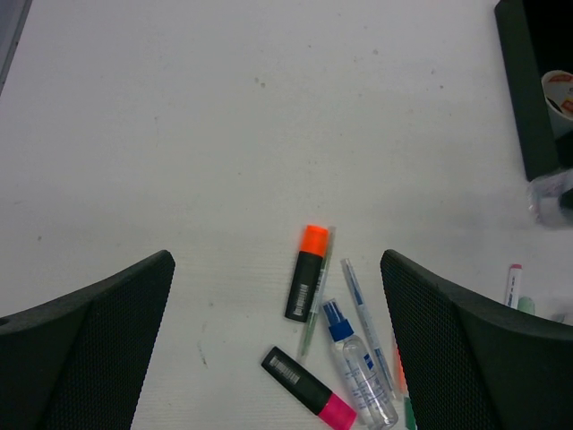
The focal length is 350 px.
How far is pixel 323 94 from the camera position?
1.522 feet

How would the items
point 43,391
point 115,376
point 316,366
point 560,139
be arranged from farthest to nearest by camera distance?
1. point 560,139
2. point 316,366
3. point 115,376
4. point 43,391

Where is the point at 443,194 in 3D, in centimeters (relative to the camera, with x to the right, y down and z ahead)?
(19.2, -2.9, 44.1)

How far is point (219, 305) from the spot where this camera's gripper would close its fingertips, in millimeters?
233

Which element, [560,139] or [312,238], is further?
[560,139]

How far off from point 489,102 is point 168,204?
464mm

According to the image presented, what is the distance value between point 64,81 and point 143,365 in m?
0.428

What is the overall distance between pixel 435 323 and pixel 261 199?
0.322 metres

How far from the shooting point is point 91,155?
393 millimetres

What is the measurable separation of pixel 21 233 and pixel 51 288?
0.069 meters

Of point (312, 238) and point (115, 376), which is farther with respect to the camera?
point (312, 238)

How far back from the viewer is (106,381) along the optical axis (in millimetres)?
98

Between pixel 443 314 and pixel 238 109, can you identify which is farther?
pixel 238 109

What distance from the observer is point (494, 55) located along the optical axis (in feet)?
1.751

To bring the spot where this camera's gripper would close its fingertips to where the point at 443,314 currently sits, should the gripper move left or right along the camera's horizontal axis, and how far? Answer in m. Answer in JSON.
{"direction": "right", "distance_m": 0.048}

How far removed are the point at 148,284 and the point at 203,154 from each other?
1.011ft

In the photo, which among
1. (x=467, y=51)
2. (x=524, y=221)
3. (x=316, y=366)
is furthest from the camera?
(x=467, y=51)

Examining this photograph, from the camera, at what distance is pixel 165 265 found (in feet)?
0.471

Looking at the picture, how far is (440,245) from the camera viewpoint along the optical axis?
41.9 centimetres

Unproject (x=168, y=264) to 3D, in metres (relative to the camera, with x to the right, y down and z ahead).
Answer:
(-0.053, 0.020, 0.149)

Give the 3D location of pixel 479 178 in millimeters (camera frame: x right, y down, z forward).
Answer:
(247, -52, 457)

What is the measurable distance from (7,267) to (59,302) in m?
0.336

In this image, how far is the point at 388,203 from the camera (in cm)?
42.6

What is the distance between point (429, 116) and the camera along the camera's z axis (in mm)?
477

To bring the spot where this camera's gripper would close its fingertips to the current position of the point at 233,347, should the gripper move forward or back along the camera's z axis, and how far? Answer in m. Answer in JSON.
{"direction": "forward", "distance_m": 0.203}

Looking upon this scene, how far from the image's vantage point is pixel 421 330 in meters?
0.107

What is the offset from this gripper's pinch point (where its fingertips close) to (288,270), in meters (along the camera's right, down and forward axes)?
(0.004, 0.033, 0.235)
